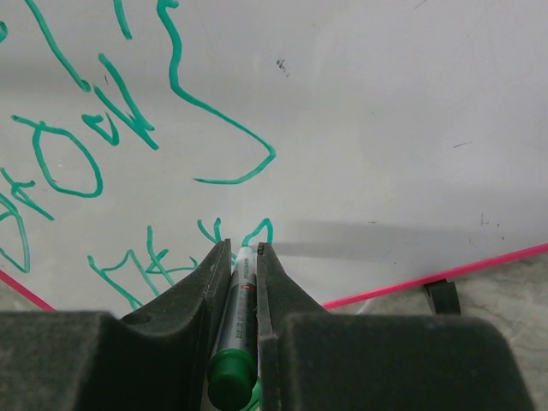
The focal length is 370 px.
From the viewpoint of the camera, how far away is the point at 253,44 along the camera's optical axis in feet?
0.432

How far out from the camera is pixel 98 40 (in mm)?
131

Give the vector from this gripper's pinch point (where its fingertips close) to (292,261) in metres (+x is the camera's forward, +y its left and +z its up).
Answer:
(0.055, -0.022, -0.013)

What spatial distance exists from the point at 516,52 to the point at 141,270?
0.202m

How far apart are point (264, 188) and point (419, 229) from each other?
81 millimetres

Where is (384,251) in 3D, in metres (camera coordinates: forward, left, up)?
(0.198, -0.058, -0.024)

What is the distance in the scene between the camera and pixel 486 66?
136 mm

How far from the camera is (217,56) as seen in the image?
0.440 ft

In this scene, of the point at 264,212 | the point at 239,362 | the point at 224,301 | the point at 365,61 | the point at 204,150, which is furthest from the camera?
the point at 264,212

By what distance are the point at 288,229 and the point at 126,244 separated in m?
0.088

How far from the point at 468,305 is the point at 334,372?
0.229 m

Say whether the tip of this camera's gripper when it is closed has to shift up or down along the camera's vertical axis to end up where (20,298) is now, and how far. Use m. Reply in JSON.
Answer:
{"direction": "down", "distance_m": 0.074}

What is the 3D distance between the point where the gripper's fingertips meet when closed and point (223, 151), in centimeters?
4.4

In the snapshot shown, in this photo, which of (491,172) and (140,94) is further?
(491,172)

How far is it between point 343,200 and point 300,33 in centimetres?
7.8

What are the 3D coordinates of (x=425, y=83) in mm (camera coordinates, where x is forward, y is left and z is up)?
(141, -57, 46)

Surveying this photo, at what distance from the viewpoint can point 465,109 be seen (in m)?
0.147

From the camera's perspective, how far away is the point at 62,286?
22.2 centimetres

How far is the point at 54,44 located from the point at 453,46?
0.471 ft

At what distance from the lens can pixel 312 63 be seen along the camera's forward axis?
136 millimetres

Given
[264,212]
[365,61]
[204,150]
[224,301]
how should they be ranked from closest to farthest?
1. [224,301]
2. [365,61]
3. [204,150]
4. [264,212]

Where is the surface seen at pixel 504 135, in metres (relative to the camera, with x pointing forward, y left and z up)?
(0.154, -0.094, 0.029)

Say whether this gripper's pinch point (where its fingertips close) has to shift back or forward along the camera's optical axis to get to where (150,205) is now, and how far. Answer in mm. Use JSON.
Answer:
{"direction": "forward", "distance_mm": 31}

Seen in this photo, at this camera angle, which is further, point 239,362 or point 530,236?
point 530,236

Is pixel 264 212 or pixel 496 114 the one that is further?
pixel 264 212

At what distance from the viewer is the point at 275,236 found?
0.192 meters

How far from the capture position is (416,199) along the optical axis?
0.176 m
